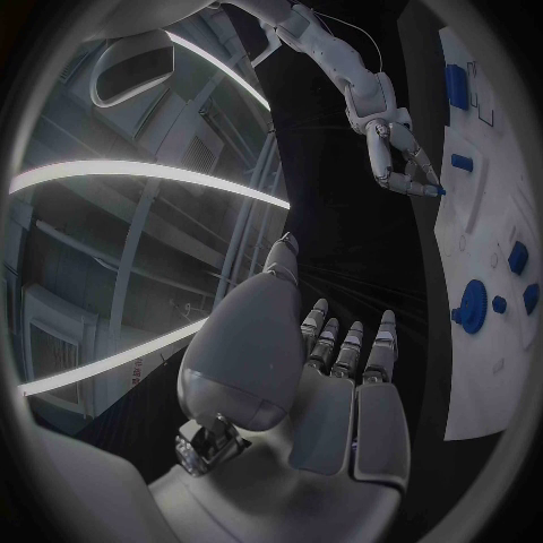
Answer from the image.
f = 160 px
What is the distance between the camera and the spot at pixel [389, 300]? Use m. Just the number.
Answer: 0.797
